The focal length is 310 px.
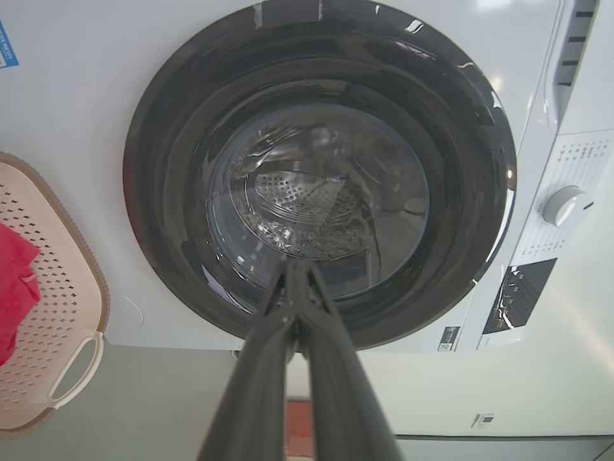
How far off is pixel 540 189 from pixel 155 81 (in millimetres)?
506

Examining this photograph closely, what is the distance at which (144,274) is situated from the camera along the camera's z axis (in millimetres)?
539

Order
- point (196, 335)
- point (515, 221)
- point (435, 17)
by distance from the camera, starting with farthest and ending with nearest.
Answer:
point (196, 335) > point (515, 221) > point (435, 17)

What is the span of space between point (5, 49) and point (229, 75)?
29.7cm

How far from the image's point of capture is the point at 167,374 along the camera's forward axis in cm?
92.7

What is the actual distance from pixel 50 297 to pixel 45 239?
0.107m

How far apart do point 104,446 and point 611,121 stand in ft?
3.489

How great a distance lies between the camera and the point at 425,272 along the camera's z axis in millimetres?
457

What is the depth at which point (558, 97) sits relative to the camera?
0.372 metres

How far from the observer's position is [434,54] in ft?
1.067

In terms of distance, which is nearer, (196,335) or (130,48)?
(130,48)

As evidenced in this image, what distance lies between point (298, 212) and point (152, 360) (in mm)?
688

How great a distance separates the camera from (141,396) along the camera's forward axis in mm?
797

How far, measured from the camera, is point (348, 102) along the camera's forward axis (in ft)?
1.214

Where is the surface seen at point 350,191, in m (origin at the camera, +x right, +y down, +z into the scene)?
(0.063, -0.056, 0.463)

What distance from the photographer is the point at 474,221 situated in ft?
1.316

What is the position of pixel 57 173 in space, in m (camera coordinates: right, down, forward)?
(-0.368, -0.084, 0.449)

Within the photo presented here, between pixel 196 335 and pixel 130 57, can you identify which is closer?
pixel 130 57

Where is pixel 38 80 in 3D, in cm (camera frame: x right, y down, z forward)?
(-34.2, -19.1, 38.7)

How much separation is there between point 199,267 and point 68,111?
0.271 metres

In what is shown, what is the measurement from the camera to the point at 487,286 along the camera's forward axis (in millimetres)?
515

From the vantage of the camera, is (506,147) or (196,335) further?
(196,335)

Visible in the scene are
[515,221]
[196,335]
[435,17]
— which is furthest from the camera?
[196,335]
